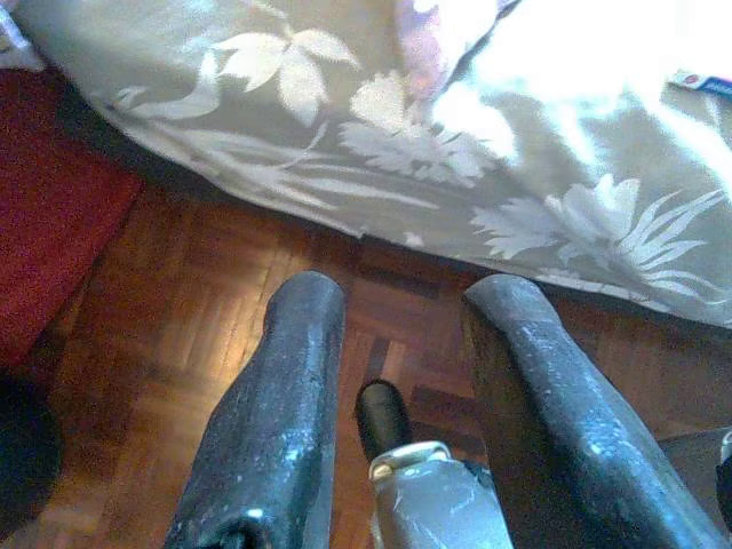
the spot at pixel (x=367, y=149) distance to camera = 12.1 in
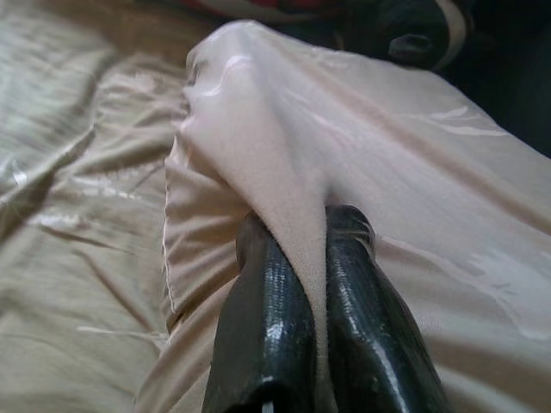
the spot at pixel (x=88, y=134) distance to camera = 15.5 in
